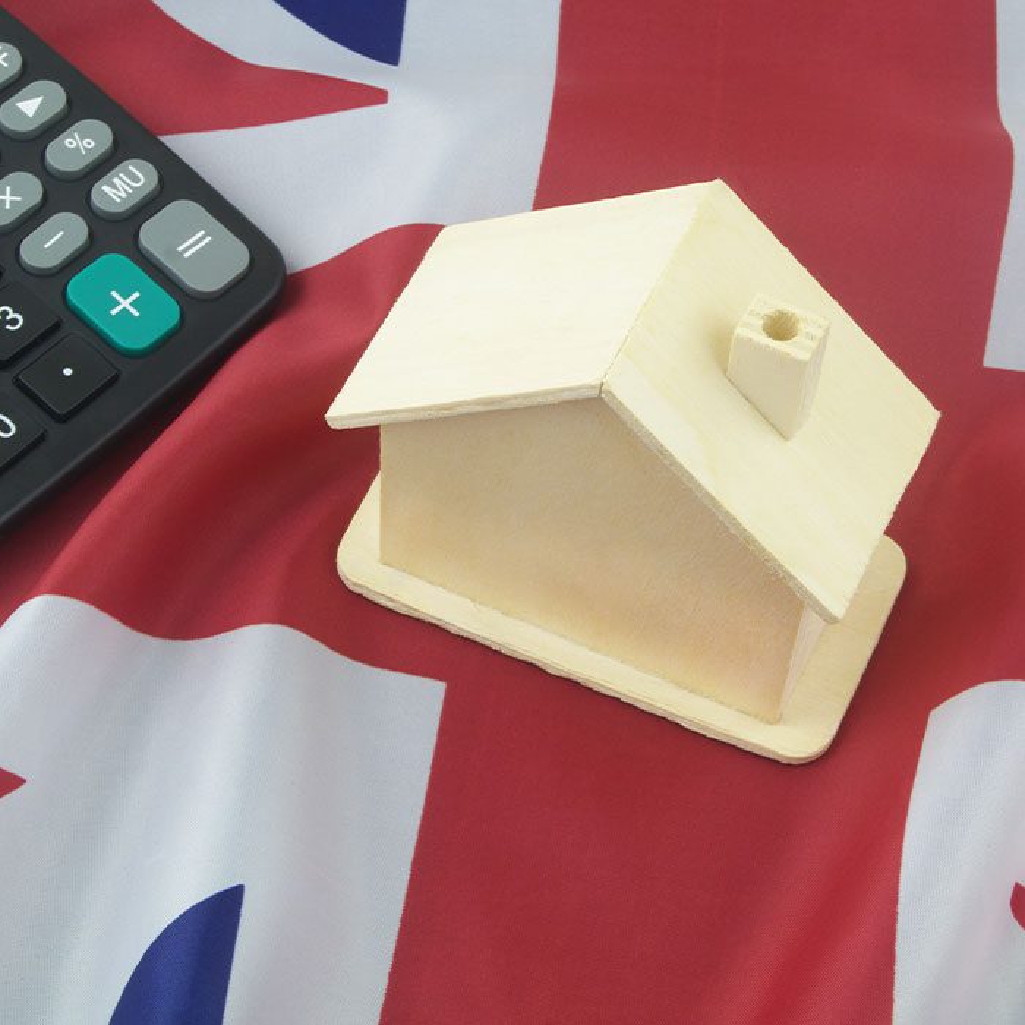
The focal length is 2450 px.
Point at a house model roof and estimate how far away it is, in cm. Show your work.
Pixel: (661, 366)
Edges: (419, 270), (911, 472)
Size in the image = √((911 - 419)² + (472 - 270)²) = 532 px
True size ≈ 8.1 cm
Depth = focal length · true size / size in the image = 2450 · 8.1 / 532 = 37.3 cm
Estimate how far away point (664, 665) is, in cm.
39.7
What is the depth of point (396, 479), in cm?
39.6
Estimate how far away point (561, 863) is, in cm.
38.2
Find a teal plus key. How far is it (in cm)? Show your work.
Pixel: (123, 305)
Edges: (78, 273), (167, 334)
Size in the image = √((167 - 78)² + (334 - 273)²) = 108 px
True size ≈ 1.8 cm
Depth = focal length · true size / size in the image = 2450 · 1.8 / 108 = 40.8 cm
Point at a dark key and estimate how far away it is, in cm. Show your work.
Pixel: (66, 377)
Edges: (28, 393), (106, 360)
Size in the image = √((106 - 28)² + (393 - 360)²) = 85 px
True size ≈ 1.4 cm
Depth = focal length · true size / size in the image = 2450 · 1.4 / 85 = 40.4 cm
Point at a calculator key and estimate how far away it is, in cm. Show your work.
Pixel: (194, 249)
Edges: (150, 218), (237, 278)
Size in the image = √((237 - 150)² + (278 - 218)²) = 106 px
True size ≈ 1.9 cm
Depth = focal length · true size / size in the image = 2450 · 1.9 / 106 = 43.9 cm
